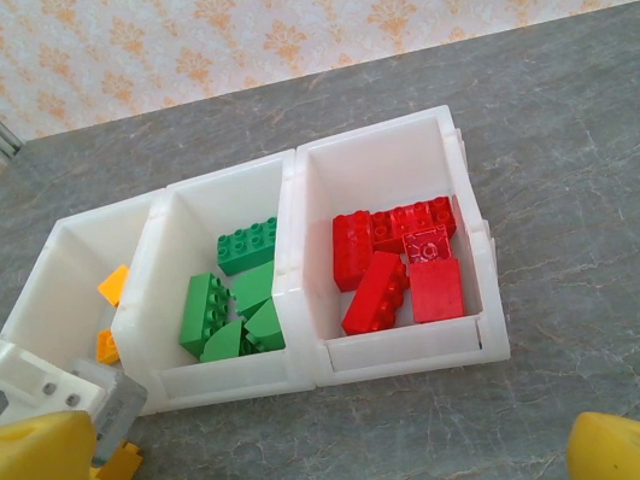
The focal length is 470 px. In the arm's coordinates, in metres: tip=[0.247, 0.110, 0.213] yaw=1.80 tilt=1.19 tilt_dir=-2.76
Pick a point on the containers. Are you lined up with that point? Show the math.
Containers: pixel (405, 346)
Where the gripper would land if it went straight down: below the picture
Offset right in the picture ≈ -0.013 m
Offset up in the picture ≈ 0.109 m
Picture right, in the arm's axes = (cos(yaw), sin(yaw)) = (cos(1.80), sin(1.80)) = (-0.227, 0.974)
Picture up, in the arm's axes = (-sin(yaw), cos(yaw)) = (-0.974, -0.227)
Move = offset right × picture right + offset up × picture up = -0.013 × (-0.227, 0.974) + 0.109 × (-0.974, -0.227) = (-0.103, -0.037) m
Goal = tip + move = (0.247, 0.110) + (-0.103, -0.037) = (0.144, 0.073) m
Length of the move = √((-0.103)² + (-0.037)²) = 0.109 m
Lined up (within 0.02 m)? 0.109 ≥ 0.02, so no
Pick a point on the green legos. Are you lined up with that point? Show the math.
Green legos: pixel (253, 285)
Where the gripper would land if it went straight down: below the picture
Offset right in the picture ≈ -0.123 m
Offset up in the picture ≈ 0.184 m
Picture right, in the arm's axes = (cos(yaw), sin(yaw)) = (cos(1.80), sin(1.80)) = (-0.227, 0.974)
Picture up, in the arm's axes = (-sin(yaw), cos(yaw)) = (-0.974, -0.227)
Move = offset right × picture right + offset up × picture up = -0.123 × (-0.227, 0.974) + 0.184 × (-0.974, -0.227) = (-0.151, -0.162) m
Goal = tip + move = (0.247, 0.110) + (-0.151, -0.162) = (0.096, -0.052) m
Length of the move = √((-0.151)² + (-0.162)²) = 0.221 m
Lined up (within 0.02 m)? 0.221 ≥ 0.02, so no
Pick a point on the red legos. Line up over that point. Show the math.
Red legos: pixel (399, 268)
Where the gripper would land if it went straight down: below the picture
Offset right in the picture ≈ -0.013 m
Offset up in the picture ≈ 0.173 m
Picture right, in the arm's axes = (cos(yaw), sin(yaw)) = (cos(1.80), sin(1.80)) = (-0.227, 0.974)
Picture up, in the arm's axes = (-sin(yaw), cos(yaw)) = (-0.974, -0.227)
Move = offset right × picture right + offset up × picture up = -0.013 × (-0.227, 0.974) + 0.173 × (-0.974, -0.227) = (-0.166, -0.052) m
Goal = tip + move = (0.247, 0.110) + (-0.166, -0.052) = (0.081, 0.058) m
Length of the move = √((-0.166)² + (-0.052)²) = 0.174 m
Lined up already (within 0.02 m)? 0.174 ≥ 0.02, so no
